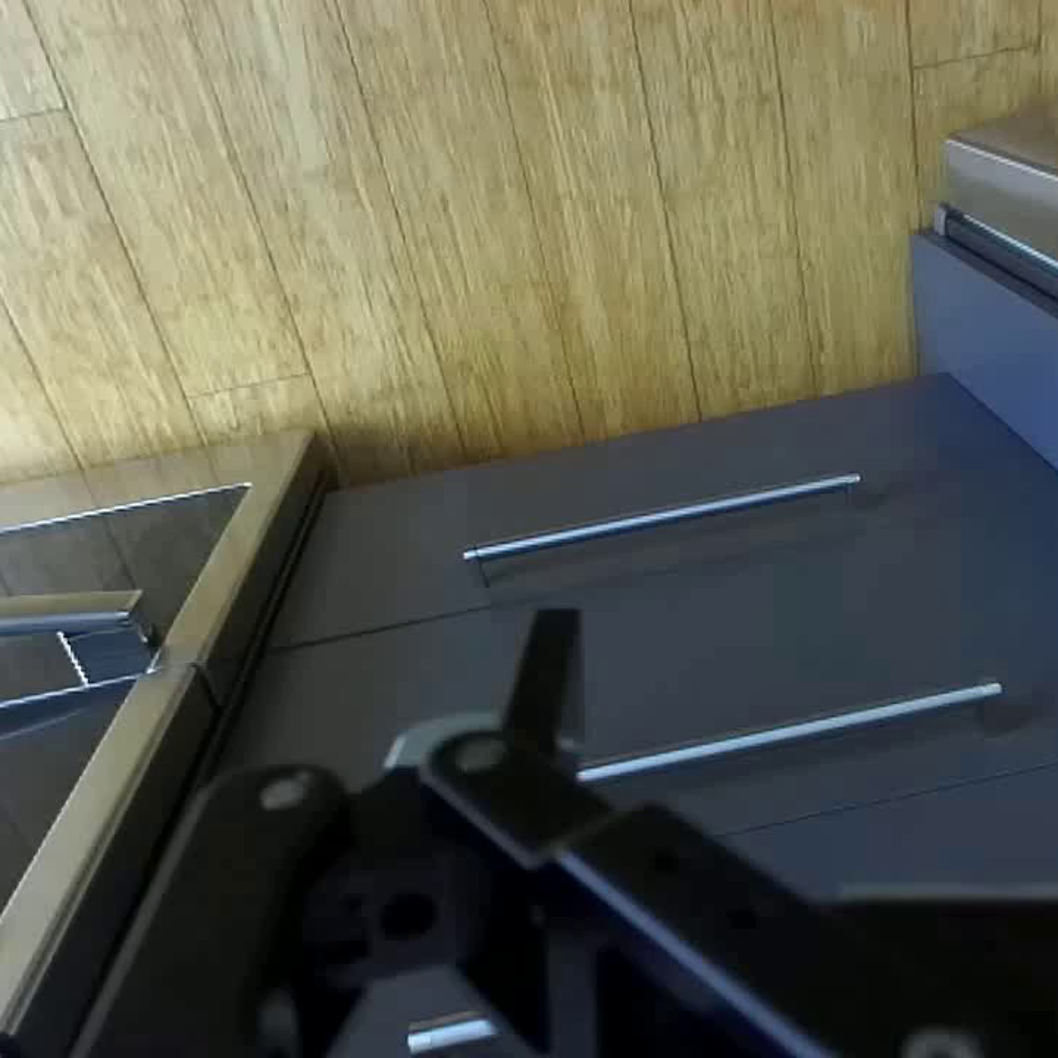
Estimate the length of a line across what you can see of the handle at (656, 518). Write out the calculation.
Actual size ≈ 34.3 cm
Opposite edges: (463, 556), (861, 478)
Size in pixels = √((861 - 463)² + (556 - 478)²) = 406 px
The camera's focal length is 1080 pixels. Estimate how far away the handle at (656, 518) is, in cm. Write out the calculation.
Depth = focal length × actual size / size in pixels = 1080 × 34.3 / 406 = 91.2 cm
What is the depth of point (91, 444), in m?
1.18
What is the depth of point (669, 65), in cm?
107.1
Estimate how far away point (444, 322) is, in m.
1.16
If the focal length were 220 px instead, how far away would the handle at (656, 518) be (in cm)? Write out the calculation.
Depth = focal length × actual size / size in pixels = 220 × 34.3 / 406 = 18.6 cm
